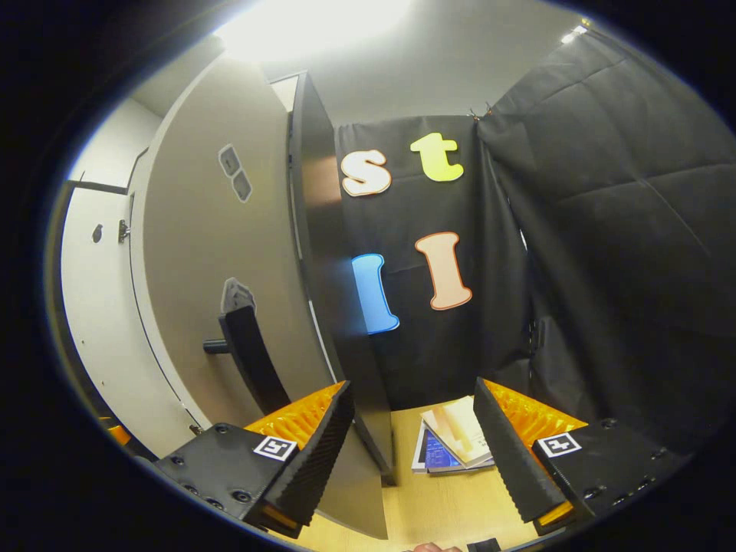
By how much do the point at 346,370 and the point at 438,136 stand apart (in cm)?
108.7

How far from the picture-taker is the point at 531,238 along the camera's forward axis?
719 millimetres

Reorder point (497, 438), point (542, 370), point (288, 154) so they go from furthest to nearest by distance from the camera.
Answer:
point (542, 370)
point (288, 154)
point (497, 438)

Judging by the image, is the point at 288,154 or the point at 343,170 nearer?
the point at 288,154

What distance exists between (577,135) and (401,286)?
780 millimetres

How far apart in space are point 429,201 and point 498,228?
0.304 metres

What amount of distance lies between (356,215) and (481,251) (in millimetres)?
503

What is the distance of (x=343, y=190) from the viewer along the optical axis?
2.808ft

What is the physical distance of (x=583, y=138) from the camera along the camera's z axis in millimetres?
336

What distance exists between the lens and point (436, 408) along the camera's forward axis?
0.570 meters

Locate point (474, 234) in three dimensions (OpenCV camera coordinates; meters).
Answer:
(0.409, -0.189, 0.872)

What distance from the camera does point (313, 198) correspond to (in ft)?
1.148

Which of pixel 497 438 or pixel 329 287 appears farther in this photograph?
pixel 329 287

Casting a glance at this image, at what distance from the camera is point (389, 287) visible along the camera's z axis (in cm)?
80.4

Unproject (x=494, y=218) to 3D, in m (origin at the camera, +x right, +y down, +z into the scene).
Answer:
(0.497, -0.267, 0.858)

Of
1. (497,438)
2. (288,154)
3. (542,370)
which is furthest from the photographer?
(542,370)

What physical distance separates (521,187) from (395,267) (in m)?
0.580

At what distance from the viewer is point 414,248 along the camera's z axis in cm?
83.3

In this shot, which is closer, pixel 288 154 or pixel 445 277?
pixel 288 154

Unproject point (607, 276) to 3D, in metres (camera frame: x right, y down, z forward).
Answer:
(0.598, -0.004, 0.392)

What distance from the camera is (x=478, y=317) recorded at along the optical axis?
84.8 centimetres

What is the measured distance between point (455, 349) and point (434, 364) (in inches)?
4.10

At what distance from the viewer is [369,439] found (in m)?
0.329
